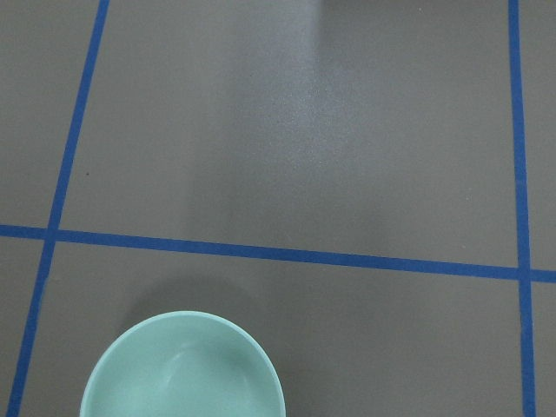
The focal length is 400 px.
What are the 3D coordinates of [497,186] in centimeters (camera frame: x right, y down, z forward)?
(19.0, -1.8, 34.7)

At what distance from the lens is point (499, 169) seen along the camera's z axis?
1.150 feet

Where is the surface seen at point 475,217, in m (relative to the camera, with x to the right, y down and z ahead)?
(0.169, 0.009, 0.342)

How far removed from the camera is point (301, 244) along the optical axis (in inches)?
13.39

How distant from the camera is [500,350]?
319 millimetres

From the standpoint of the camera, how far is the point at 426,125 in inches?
14.19

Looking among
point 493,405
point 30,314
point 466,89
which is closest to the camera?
point 493,405

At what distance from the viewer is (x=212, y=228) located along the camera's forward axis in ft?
1.129

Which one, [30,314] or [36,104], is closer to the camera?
[30,314]

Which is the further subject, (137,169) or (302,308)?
(137,169)

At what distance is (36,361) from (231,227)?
191mm

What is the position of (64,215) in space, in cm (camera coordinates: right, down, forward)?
(-18.6, 0.8, 34.9)

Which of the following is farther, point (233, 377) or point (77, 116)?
point (77, 116)

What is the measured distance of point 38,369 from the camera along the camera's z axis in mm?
322

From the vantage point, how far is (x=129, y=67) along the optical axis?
1.242ft

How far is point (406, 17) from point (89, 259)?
36.6 cm

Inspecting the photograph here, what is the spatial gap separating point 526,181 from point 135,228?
0.341 m

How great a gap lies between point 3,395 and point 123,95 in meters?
0.271

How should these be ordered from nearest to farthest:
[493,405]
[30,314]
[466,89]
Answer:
1. [493,405]
2. [30,314]
3. [466,89]

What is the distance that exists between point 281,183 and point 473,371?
0.712 ft

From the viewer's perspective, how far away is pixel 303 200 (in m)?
0.348

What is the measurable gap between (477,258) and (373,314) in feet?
0.327

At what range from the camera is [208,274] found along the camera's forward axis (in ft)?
1.103
